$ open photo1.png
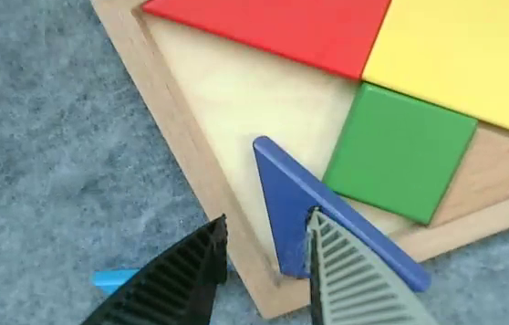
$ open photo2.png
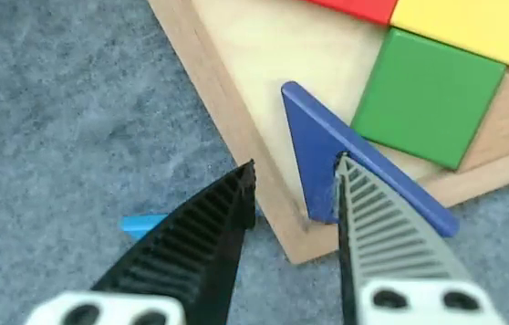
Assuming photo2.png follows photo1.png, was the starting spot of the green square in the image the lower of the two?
Yes
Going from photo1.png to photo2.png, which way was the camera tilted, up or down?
Down
